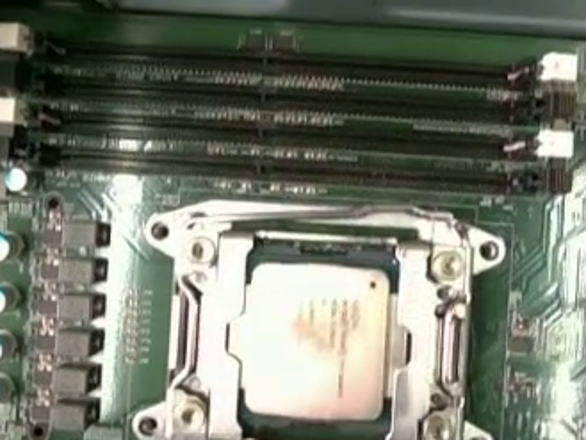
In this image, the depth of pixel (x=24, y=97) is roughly 8 inches.
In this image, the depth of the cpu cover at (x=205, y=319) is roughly 8 inches.
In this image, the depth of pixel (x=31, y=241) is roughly 8 inches.
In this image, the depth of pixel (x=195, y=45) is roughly 8 inches.
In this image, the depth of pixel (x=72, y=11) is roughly 8 inches.
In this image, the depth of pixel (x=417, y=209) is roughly 8 inches.
